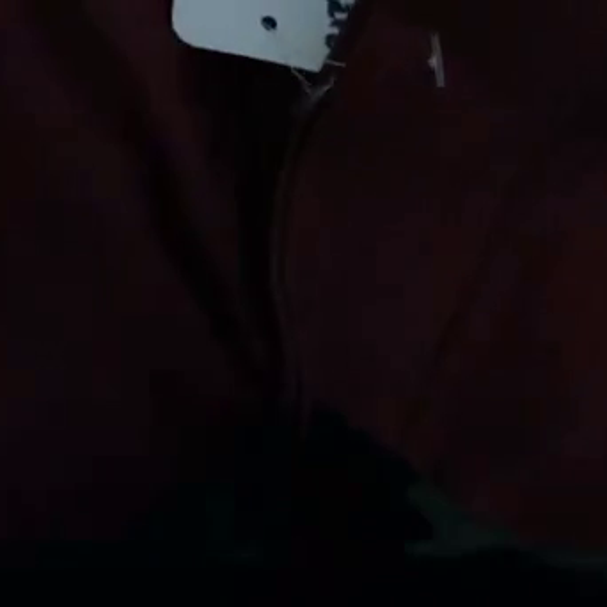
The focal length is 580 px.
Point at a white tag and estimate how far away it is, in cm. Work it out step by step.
Position in the image: (279, 32)
Edges: (180, 35), (336, 35)
Size in the image = 336 - 180 = 156 px
Actual size ≈ 3.7 cm
Distance = focal length · actual size / size in the image = 580 · 3.7 / 156 = 13.8 cm
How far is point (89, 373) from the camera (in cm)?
13.3
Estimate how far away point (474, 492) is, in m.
0.143
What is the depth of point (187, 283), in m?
0.135
